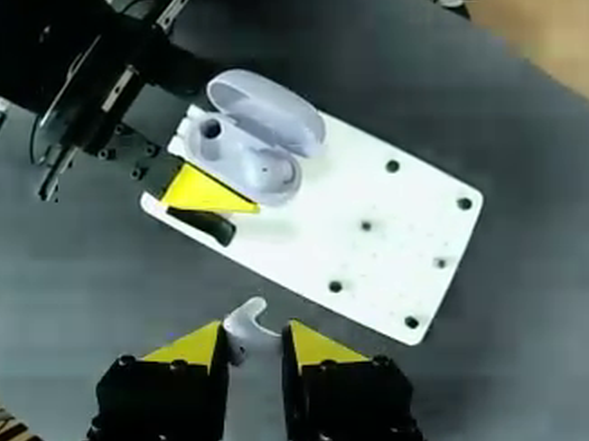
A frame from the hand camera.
The depth at the surface at x=268, y=214 is 14 inches.
Looking through the camera, the surface at x=49, y=140 is about 6 inches away.
The surface at x=322, y=85 and the surface at x=268, y=214 sit about 5 inches from each other.
Measured from the camera, the surface at x=568, y=344 is 13 inches away.
The Euclidean distance from the surface at x=492, y=402 to the surface at x=568, y=344 measures 4 inches.
Seen from the camera, the surface at x=261, y=58 lies at a depth of 14 inches.
The depth of the surface at x=344, y=279 is 13 inches.
The distance from the camera to the surface at x=492, y=402 is 13 inches.
